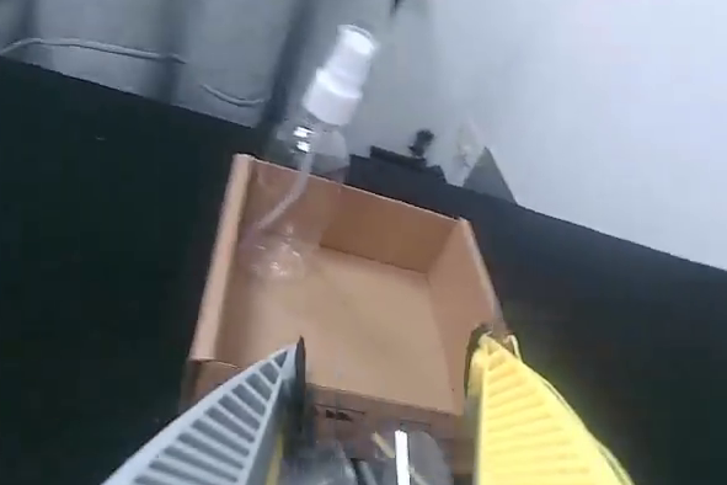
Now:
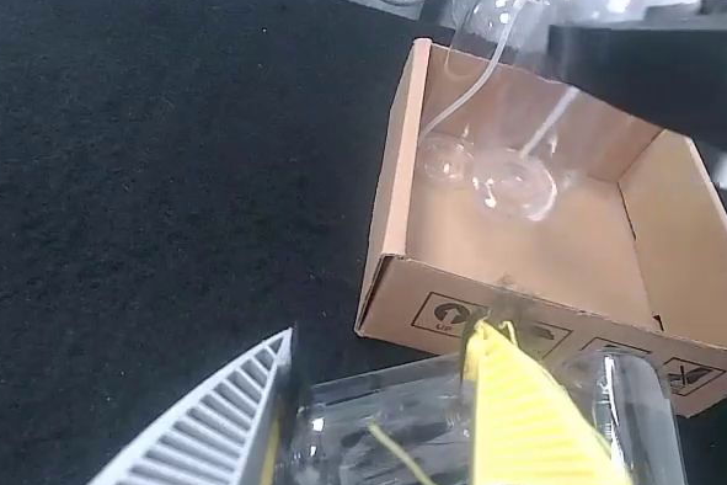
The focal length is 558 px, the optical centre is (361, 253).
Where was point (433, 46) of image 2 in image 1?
[253, 161]
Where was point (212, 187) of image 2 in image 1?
[34, 296]
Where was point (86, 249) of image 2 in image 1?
out of view
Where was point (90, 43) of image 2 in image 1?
out of view
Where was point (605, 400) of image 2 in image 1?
[396, 473]
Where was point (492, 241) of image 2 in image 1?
[315, 332]
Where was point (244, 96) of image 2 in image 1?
[74, 203]
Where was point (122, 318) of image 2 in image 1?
out of view
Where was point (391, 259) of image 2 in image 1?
[201, 362]
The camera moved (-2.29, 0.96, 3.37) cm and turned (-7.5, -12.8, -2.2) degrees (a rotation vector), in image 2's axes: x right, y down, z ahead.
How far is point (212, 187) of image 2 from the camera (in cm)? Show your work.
Match in image 1: (34, 296)
Lens distortion: small
Without the rotation = (34, 296) rotated by (7.5, 12.8, 2.2) degrees = (185, 213)
Parallax in x = 185 - 212 = -27 px
Pixels from centre = 185 - 361 = -176 px
Depth = (focal length * move right - pixels from centre * move ahead) / parallax = (558 * (-2.29) - (-176) * 3.37) / (-27) = (-1277.82 - (-593.12)) / (-27) = -684.7 / (-27) = 25.4 cm
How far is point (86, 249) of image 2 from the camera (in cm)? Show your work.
Match in image 1: out of view, so can't triangulate
Depth by eye: about 22.5 cm
